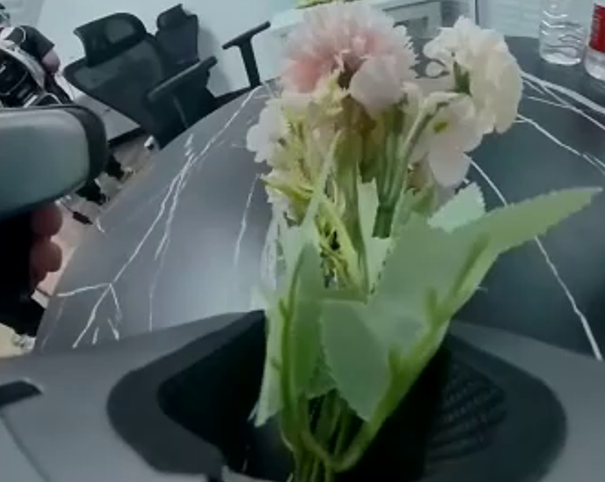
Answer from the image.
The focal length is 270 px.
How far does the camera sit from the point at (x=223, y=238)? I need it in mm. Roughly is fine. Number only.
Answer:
203
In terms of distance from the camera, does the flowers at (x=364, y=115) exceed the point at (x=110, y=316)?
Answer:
No.
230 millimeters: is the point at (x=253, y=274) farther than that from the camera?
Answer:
No.
